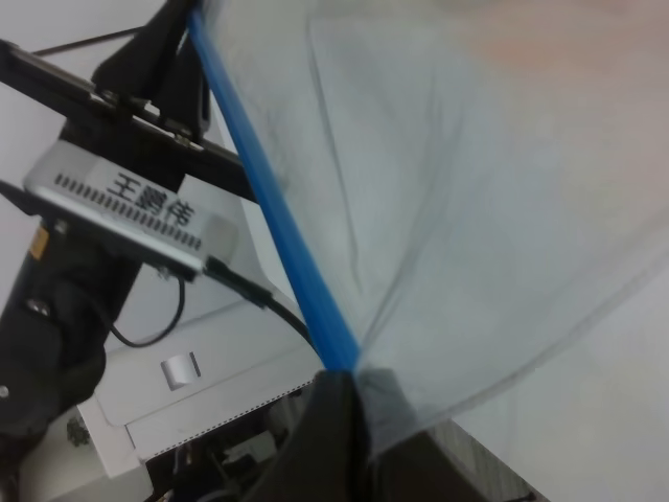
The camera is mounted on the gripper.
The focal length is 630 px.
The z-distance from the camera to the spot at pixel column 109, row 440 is 129 cm.
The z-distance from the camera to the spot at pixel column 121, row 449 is 131 cm.
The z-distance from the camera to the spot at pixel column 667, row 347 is 22 cm.
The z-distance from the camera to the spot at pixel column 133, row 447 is 131 cm.
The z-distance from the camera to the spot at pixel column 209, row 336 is 126 cm.
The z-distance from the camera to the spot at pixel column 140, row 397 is 127 cm.
